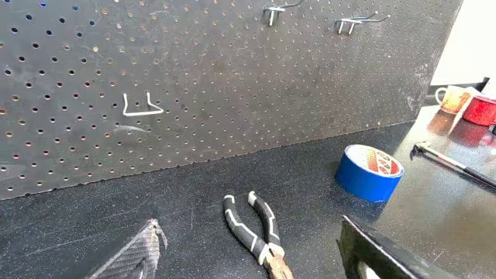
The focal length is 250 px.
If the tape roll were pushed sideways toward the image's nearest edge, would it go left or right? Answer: Right.
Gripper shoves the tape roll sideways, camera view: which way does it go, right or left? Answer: Right.
